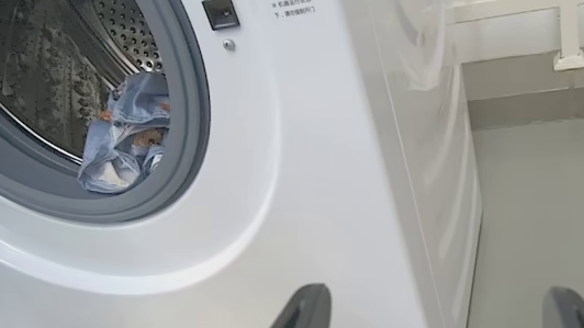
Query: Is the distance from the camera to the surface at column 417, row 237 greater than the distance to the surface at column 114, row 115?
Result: No
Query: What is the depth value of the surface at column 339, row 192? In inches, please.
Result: 16.5 inches
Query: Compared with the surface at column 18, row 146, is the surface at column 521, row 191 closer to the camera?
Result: No
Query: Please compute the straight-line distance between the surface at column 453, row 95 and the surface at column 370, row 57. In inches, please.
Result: 11.7 inches
